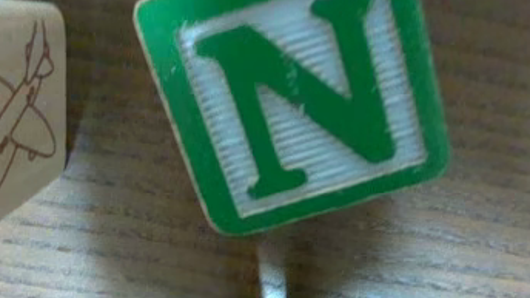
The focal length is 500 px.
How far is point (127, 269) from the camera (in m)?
0.098
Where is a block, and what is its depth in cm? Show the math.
Position in the image: (284, 37)
Opposite edges: (173, 123), (427, 38)
Apparent size = sqrt((427 - 173)^2 + (123 - 38)^2) = 268 px
Physical size: about 3.0 cm
Depth = focal length * physical size / apparent size = 500 * 3.0 / 268 = 5.6 cm
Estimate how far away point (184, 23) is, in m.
0.054
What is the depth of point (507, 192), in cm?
9.1
